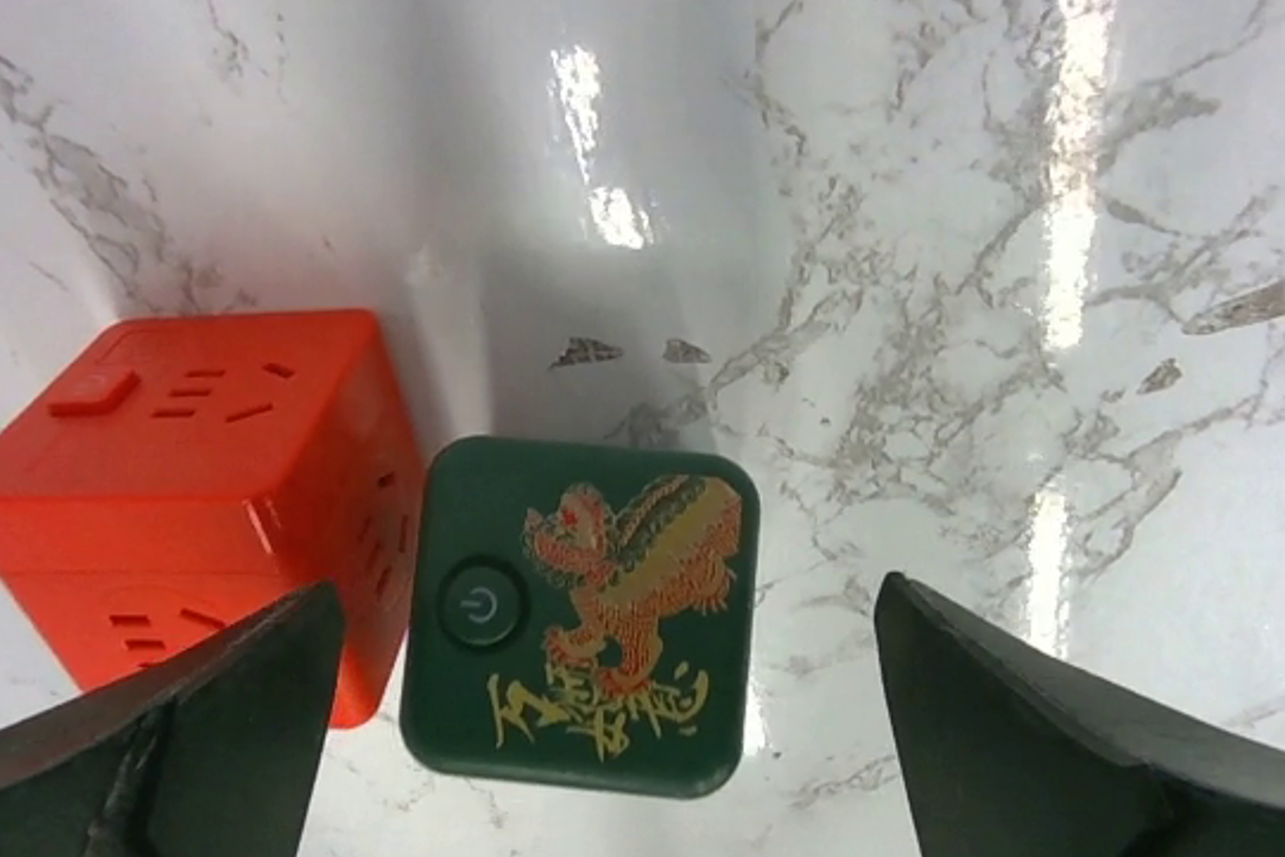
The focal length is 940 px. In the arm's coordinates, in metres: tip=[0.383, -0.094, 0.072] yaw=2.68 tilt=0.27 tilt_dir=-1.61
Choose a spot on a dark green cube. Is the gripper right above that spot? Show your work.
Dark green cube: at (580, 616)
Spot straight below the gripper: (606, 596)
Gap right in the picture ≈ -0.004 m
Gap up in the picture ≈ -0.003 m
Picture right, in the arm's axes = (cos(yaw), sin(yaw)) = (cos(2.68), sin(2.68)) = (-0.895, 0.445)
Picture up, in the arm's axes = (-sin(yaw), cos(yaw)) = (-0.445, -0.895)
Move = gap right × picture right + gap up × picture up = -0.004 × (-0.895, 0.445) + (-0.003) × (-0.445, -0.895) = (0.005, 0.001) m
Goal = tip + move = (0.383, -0.094) + (0.005, 0.001) = (0.388, -0.093) m
Length of the move = √(0.005² + 0.001²) = 0.005 m
Lined up (within 0.02 m)? 0.005 < 0.02, so yes
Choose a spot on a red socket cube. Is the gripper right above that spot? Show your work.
Red socket cube: at (188, 502)
Spot straight below the gripper: (606, 596)
Gap right in the picture ≈ -0.064 m
Gap up in the picture ≈ 0.017 m
Picture right, in the arm's axes = (cos(yaw), sin(yaw)) = (cos(2.68), sin(2.68)) = (-0.895, 0.445)
Picture up, in the arm's axes = (-sin(yaw), cos(yaw)) = (-0.445, -0.895)
Move = gap right × picture right + gap up × picture up = -0.064 × (-0.895, 0.445) + 0.017 × (-0.445, -0.895) = (0.050, -0.044) m
Goal = tip + move = (0.383, -0.094) + (0.050, -0.044) = (0.433, -0.138) m
Length of the move = √(0.050² + (-0.044)²) = 0.067 m
Lined up (within 0.02 m)? 0.067 ≥ 0.02, so no
